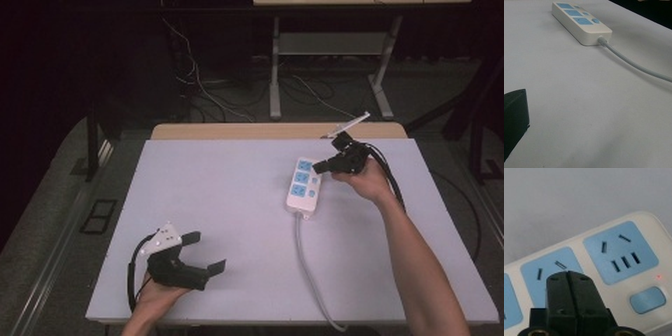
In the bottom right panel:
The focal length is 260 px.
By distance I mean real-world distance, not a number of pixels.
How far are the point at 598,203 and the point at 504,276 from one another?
0.099 metres

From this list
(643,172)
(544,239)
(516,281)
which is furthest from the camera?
(643,172)

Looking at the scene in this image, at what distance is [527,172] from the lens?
23.2 centimetres

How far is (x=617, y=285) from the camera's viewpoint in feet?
0.505

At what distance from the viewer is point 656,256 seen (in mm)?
163

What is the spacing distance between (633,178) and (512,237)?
0.353 ft

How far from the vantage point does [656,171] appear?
0.229 metres

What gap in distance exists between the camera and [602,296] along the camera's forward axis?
0.493ft

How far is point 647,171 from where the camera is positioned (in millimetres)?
229

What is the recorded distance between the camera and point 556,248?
164 mm

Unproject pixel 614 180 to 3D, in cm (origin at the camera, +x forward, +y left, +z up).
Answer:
(22.5, -2.0, 5.7)

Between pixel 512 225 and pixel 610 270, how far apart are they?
0.306 feet

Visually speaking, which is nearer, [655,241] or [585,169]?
[655,241]

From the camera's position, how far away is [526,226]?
20.6 cm

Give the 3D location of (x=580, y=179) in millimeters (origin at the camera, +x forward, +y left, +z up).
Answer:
(226, 7, 60)

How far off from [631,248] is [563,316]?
0.100m

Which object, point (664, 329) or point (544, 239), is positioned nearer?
point (664, 329)

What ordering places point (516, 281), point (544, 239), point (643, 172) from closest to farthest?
point (516, 281) → point (544, 239) → point (643, 172)

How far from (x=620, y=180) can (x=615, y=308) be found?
11.7 cm

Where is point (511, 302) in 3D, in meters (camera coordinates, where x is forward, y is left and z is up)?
(0.146, 0.044, -0.029)

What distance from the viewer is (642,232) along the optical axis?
17.1 centimetres

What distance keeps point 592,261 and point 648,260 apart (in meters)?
0.032
